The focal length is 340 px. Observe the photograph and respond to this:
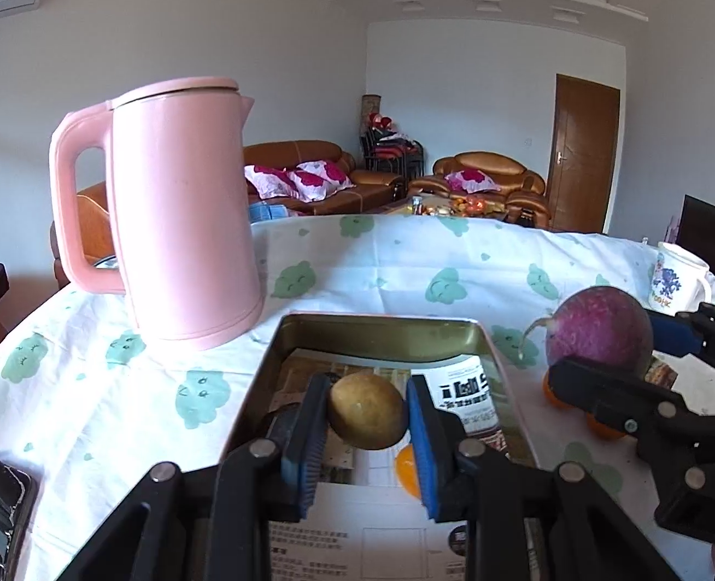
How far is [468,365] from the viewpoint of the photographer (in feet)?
0.79

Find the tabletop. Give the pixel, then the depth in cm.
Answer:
(410, 277), 39.1 cm

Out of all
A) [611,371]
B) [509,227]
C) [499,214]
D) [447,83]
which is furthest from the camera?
[447,83]

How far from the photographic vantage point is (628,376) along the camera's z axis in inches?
3.25

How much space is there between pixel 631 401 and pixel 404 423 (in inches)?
3.04

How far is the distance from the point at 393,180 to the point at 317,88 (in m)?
1.44

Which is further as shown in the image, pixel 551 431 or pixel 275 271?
pixel 275 271

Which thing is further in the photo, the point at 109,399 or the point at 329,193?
the point at 329,193

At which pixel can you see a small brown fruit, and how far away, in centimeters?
(367, 411), 9.9 centimeters

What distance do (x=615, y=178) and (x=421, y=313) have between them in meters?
4.42

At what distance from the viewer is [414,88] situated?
3.87 meters

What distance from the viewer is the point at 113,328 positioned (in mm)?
283

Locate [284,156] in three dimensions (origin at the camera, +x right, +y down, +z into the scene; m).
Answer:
(-0.669, -1.220, 2.828)

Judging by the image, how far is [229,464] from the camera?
6.8 cm

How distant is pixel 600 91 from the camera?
2.75 metres

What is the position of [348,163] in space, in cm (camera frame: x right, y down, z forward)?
(-10.9, -145.6, 363.3)

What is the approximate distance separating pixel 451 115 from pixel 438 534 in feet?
14.88

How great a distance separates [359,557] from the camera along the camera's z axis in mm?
123

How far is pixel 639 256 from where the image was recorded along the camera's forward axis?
42.3 centimetres
